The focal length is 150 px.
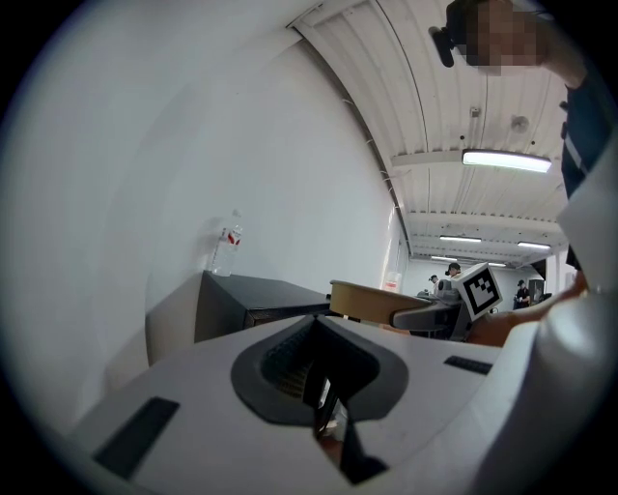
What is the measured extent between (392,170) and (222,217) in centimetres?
227.5

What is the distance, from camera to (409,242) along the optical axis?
4342 millimetres

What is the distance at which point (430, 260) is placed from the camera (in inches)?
178.60

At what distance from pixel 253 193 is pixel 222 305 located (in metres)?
0.45

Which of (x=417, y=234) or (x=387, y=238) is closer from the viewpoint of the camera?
(x=387, y=238)

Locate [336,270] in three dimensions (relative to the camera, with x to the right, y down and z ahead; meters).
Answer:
(0.194, 0.192, 1.114)

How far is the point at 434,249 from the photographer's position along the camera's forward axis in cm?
434.7

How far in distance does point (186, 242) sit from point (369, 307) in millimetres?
533

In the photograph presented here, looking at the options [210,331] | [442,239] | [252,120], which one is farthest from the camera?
[442,239]

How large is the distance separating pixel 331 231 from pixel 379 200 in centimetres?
127.8

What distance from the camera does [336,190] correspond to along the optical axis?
1033mm

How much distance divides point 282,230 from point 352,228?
0.79 meters

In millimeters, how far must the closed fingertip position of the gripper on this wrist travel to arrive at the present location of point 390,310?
126

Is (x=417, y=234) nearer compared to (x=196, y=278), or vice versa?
(x=196, y=278)

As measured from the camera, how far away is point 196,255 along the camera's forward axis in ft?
1.36

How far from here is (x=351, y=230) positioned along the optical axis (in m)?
1.26

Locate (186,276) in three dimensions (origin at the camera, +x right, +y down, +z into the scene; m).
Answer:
(-0.413, 0.104, 0.391)

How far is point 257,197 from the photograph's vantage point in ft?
1.88

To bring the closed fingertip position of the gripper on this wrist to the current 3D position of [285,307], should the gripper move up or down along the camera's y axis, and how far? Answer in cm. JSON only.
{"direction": "down", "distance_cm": 7.1}

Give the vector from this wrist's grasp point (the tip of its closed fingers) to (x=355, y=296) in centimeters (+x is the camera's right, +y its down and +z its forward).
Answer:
(5.4, 1.8, 8.3)

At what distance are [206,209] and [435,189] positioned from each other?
10.720 feet

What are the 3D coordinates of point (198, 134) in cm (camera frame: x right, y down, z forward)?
(-38.9, -38.2, 35.2)

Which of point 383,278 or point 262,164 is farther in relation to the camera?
point 383,278

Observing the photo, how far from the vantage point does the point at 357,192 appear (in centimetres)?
132.1

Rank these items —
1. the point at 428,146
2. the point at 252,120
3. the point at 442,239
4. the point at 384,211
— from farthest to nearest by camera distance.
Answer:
the point at 442,239
the point at 384,211
the point at 428,146
the point at 252,120

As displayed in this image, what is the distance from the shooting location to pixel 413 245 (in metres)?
4.51

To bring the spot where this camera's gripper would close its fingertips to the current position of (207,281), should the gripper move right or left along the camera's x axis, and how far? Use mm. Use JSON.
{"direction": "left", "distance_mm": 321}
